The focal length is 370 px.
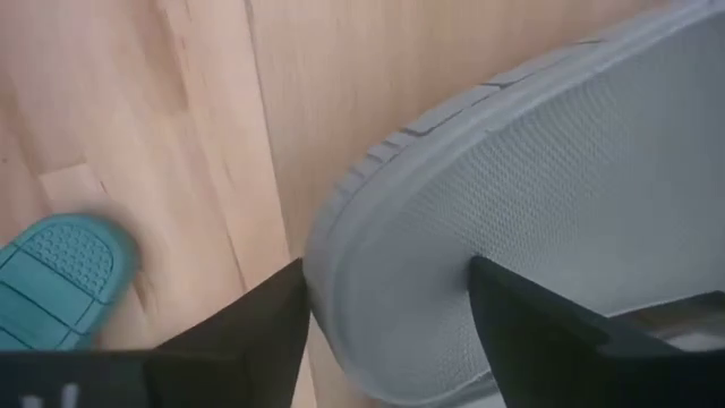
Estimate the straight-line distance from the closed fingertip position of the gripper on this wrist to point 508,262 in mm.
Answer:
35

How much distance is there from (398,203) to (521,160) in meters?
0.038

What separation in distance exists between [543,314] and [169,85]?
0.959 ft

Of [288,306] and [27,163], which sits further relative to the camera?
[27,163]

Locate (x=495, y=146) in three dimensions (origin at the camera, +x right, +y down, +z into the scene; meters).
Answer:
(0.036, -0.016, 0.097)

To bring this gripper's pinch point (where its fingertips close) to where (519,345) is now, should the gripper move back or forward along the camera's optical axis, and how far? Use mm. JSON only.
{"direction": "back", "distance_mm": 31}

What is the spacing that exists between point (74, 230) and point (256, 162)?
135 mm

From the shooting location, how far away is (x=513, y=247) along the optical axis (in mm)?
110

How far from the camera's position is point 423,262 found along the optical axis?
3.93 inches

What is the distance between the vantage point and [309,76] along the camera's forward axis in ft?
0.883

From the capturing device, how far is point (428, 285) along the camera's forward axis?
103 mm

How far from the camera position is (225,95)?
27.4 centimetres

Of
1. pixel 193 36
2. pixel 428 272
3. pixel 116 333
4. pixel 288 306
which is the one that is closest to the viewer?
pixel 288 306

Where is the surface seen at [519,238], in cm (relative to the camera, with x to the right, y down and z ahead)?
(4.8, 0.9, 11.0)

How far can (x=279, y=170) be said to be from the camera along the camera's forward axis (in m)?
0.282

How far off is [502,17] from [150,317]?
361mm

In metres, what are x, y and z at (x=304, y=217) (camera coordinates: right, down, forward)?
(-0.043, 0.008, 0.288)

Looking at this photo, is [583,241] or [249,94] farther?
[249,94]

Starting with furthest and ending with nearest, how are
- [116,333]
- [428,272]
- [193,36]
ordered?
[116,333], [193,36], [428,272]

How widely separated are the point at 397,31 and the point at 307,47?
6.5 cm

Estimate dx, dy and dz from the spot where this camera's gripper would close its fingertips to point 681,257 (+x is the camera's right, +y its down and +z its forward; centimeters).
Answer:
(10.7, 0.0, 2.4)

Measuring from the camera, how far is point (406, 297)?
0.101m

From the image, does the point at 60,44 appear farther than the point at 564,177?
Yes

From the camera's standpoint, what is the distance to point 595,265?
12.3 centimetres

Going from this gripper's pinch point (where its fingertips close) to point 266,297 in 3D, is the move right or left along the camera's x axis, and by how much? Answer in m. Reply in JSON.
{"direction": "left", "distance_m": 0.030}

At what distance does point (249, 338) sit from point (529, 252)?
8.8cm

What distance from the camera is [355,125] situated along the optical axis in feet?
0.900
